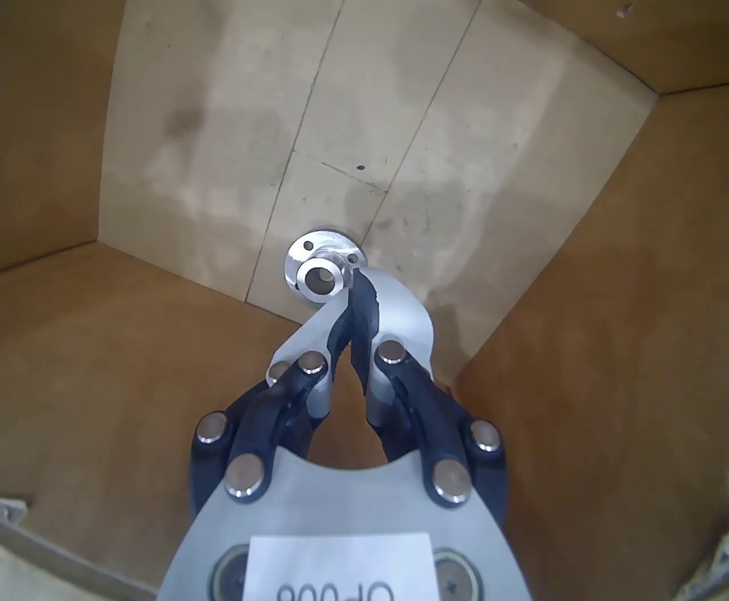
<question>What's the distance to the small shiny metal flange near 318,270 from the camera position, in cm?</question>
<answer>18.6 centimetres.</answer>
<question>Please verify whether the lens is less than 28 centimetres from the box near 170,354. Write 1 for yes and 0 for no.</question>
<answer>1</answer>
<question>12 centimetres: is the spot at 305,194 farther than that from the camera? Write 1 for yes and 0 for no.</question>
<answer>1</answer>
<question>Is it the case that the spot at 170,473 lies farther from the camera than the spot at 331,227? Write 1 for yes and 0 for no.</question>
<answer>0</answer>
